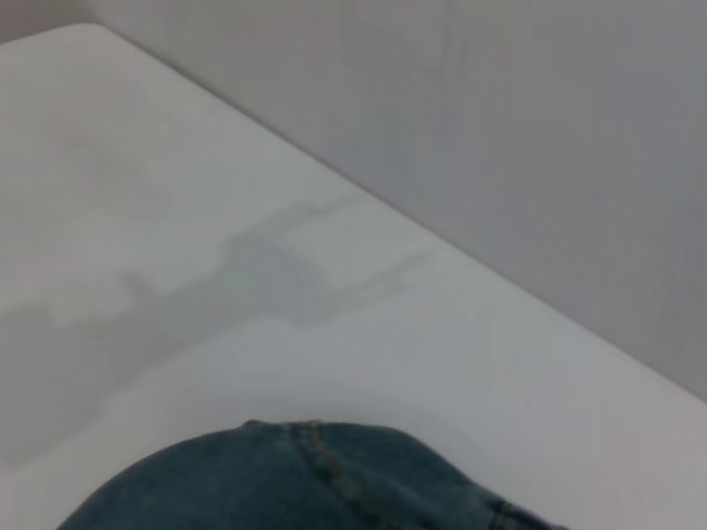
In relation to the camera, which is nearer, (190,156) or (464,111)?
(464,111)

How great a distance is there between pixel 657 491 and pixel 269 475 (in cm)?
16.3

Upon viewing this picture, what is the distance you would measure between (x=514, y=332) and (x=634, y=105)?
133mm

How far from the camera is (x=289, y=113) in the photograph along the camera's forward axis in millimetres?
508

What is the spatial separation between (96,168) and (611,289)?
0.339m

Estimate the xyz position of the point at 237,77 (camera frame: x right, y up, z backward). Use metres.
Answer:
(-0.084, 0.136, -0.535)

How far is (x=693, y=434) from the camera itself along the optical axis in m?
0.333

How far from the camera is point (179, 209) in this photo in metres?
0.464

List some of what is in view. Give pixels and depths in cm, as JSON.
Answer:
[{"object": "shorts", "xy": [335, 490], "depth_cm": 27.2}]

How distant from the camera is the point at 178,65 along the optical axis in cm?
60.0

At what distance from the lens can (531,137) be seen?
349mm

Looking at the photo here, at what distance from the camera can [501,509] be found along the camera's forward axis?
0.266 meters

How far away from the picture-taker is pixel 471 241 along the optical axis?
424 millimetres

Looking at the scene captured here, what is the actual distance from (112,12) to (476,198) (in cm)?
41.3

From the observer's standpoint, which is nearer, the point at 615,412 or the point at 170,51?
the point at 615,412

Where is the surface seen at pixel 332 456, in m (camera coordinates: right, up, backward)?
(-0.008, -0.072, -0.279)

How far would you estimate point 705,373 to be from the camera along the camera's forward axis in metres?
0.338

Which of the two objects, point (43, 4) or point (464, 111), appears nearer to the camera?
point (464, 111)
